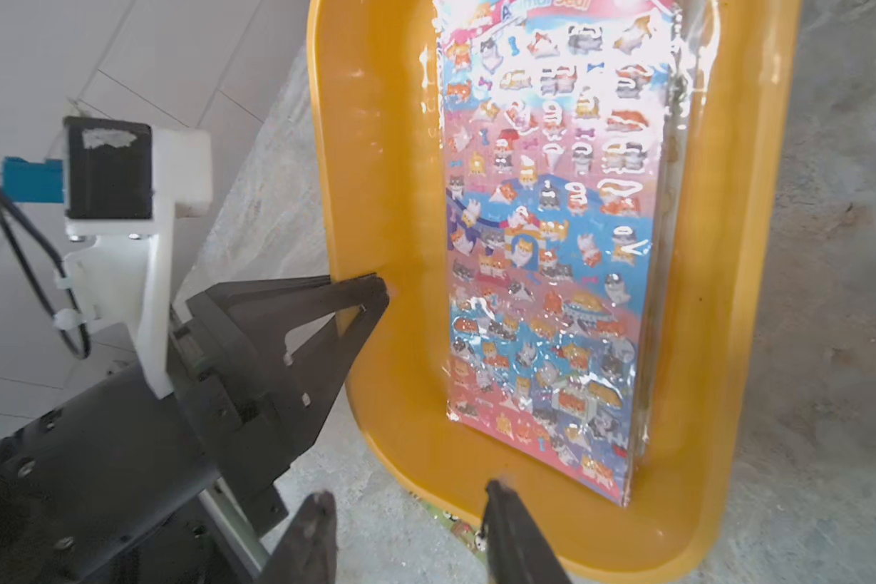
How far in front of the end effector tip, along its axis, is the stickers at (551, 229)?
I'd say 11.9 cm.

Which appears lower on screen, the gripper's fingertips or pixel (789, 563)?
In the photo, pixel (789, 563) appears lower than the gripper's fingertips.

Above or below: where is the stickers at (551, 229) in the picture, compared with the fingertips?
In the picture, the stickers at (551, 229) is above the fingertips.

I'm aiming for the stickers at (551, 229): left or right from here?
Right!

